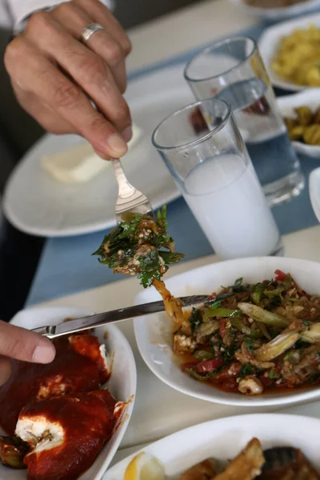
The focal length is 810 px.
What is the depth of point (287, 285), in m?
0.537
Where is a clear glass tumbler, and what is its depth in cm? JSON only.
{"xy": [250, 110], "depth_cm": 63.3}
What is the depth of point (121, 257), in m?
0.543
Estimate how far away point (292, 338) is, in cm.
49.7
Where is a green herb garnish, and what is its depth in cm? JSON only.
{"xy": [139, 247], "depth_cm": 54.1}
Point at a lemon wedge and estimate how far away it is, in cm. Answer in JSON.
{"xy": [144, 469], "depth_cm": 48.1}
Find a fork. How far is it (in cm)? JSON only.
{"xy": [129, 195], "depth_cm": 60.6}
